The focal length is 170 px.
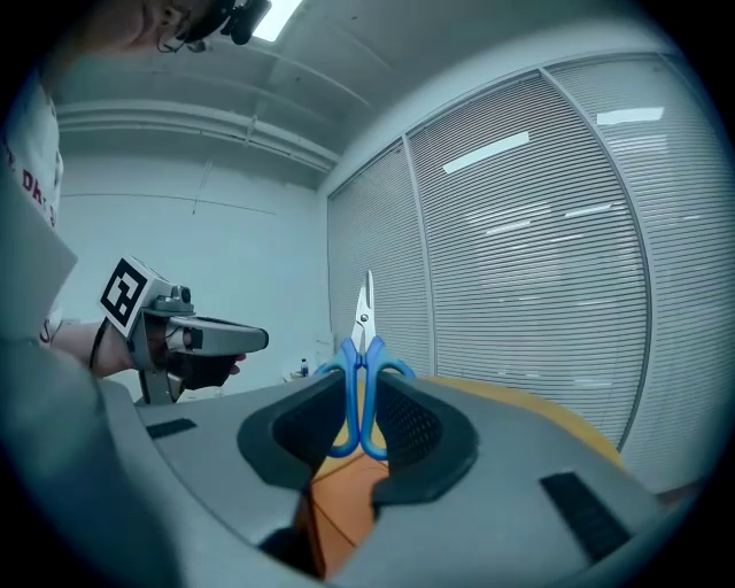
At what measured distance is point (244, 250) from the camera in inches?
59.90

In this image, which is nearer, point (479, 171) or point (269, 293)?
point (479, 171)

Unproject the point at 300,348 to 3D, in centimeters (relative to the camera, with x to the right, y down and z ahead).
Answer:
(-75.0, 65.1, 182.0)

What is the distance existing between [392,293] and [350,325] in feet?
1.833

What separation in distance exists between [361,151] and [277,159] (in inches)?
45.52

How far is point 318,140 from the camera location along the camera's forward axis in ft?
6.598

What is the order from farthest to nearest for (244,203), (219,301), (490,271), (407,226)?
(244,203) > (219,301) > (407,226) > (490,271)

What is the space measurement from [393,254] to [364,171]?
3.051 feet

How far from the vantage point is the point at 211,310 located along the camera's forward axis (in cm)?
128.5

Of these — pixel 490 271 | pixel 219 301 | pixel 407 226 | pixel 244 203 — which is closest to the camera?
pixel 490 271

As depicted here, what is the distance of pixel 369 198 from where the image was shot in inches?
54.84

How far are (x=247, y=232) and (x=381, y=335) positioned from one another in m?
1.671

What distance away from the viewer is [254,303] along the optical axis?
61.27 inches

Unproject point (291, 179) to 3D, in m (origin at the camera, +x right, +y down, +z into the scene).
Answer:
(-0.967, -1.410, 1.882)

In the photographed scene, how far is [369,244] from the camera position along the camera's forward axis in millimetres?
1381

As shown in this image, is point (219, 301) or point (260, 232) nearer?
point (219, 301)

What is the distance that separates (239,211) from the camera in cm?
149.1

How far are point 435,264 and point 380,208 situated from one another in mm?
667

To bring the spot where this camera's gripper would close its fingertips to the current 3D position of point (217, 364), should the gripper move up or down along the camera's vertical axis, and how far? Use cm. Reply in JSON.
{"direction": "down", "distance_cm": 3.3}

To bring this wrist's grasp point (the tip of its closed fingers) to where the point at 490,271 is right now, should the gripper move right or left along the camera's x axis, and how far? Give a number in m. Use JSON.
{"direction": "right", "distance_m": 0.605}

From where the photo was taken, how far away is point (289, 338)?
1.756m

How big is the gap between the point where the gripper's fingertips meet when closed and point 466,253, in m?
0.919

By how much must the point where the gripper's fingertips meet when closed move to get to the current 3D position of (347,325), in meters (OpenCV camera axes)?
(-0.177, 0.273, 1.476)

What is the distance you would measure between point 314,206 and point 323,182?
342 mm

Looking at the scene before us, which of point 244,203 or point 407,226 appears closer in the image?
point 407,226

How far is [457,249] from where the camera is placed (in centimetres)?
85.7

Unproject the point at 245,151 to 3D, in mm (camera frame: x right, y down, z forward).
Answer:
(-1469, -1682, 1486)
